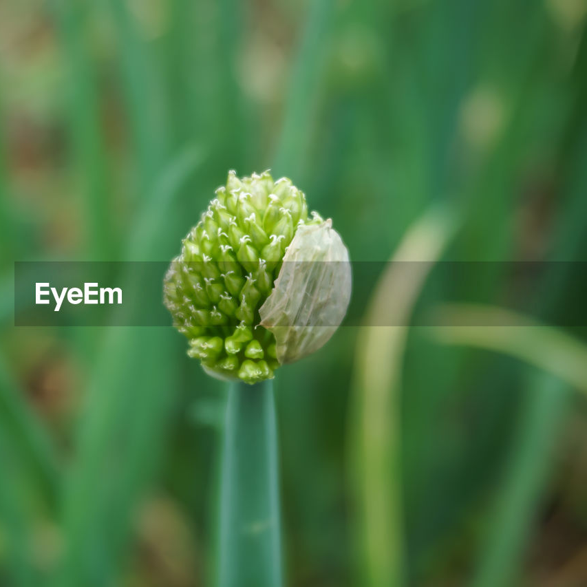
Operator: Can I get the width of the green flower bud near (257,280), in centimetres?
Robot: 2.8 cm
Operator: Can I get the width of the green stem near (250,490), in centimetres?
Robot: 1.0 cm
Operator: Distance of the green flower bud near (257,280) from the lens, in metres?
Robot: 0.183 m
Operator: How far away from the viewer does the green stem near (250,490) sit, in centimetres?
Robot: 19.4 cm
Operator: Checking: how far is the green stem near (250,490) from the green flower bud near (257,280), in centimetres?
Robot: 3.6 cm
